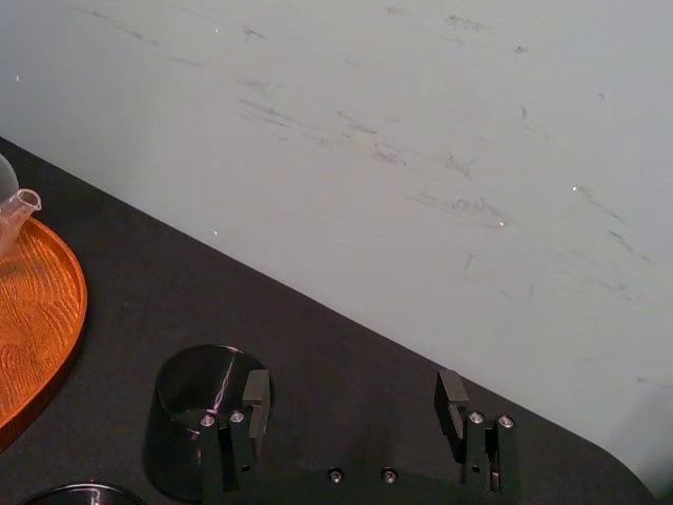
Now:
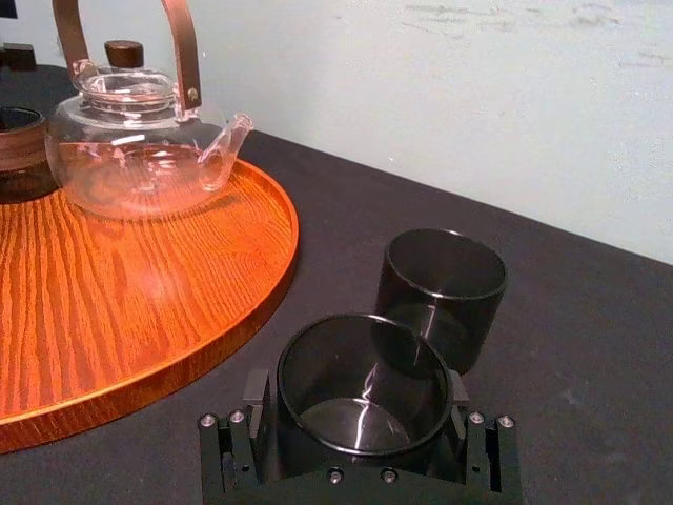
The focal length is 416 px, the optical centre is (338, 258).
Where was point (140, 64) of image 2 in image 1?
out of view
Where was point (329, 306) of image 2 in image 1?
[101, 414]
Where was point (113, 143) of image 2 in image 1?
out of view
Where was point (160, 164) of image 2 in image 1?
out of view
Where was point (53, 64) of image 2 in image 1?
out of view
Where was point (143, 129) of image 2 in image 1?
out of view
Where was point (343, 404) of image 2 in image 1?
out of view
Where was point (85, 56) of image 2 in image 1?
out of view
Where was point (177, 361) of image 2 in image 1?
out of view
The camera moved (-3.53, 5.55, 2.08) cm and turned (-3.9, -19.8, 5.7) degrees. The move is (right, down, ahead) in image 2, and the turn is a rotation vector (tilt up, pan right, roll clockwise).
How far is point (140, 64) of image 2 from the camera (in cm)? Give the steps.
Same point in image 1: out of view, so can't triangulate
Estimated depth ~ 30.9 cm
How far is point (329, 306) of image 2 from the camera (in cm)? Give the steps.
Same point in image 1: (101, 414)
Lens distortion: small
Corrected for the turn = (101, 414) rotated by (3.9, 19.8, -5.7) degrees = (281, 380)
Shift in y = 380 - 306 = 74 px
Pixels from centre = 380 - 258 = 122 px
Depth = (focal length * move down - pixels from centre * move ahead) / shift = (416 * 5.55 - 122 * 2.08) / 74 = (2308.8 - 253.76) / 74 = 2055.04 / 74 = 27.8 cm
